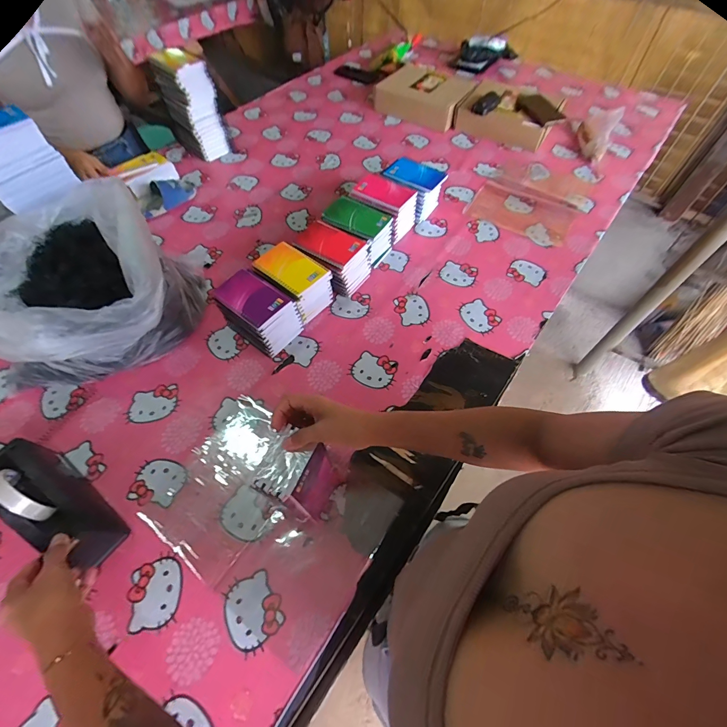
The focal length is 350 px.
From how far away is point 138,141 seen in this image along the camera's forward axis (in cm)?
114.1

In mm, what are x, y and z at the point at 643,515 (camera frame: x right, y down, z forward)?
(164, 89, 207)

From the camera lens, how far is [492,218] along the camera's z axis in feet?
3.13

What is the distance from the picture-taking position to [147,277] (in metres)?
0.58

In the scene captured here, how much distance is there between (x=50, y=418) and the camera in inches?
25.00

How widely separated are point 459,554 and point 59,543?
466mm

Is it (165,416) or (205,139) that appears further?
(205,139)

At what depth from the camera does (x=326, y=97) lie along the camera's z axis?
1.32 metres

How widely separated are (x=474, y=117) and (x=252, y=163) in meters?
0.69

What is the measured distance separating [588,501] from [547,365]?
1.76 meters

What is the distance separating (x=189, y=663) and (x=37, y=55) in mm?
1348

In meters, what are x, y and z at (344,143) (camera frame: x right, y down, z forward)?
(-0.061, -0.707, 1.134)

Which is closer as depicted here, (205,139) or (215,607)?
(215,607)

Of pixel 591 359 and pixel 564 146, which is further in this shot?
pixel 591 359

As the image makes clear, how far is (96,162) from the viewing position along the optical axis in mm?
897

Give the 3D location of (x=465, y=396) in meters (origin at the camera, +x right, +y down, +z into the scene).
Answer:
(0.189, 0.060, 0.652)

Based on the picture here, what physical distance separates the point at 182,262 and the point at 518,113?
1.05m

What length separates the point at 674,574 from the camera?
0.583 feet

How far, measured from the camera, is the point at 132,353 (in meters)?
0.62

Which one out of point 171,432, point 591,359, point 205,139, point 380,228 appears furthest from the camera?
point 591,359

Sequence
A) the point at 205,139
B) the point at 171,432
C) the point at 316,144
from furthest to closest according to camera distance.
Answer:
the point at 316,144 > the point at 205,139 > the point at 171,432

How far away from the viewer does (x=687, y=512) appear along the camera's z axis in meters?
0.20

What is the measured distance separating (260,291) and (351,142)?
2.519 feet
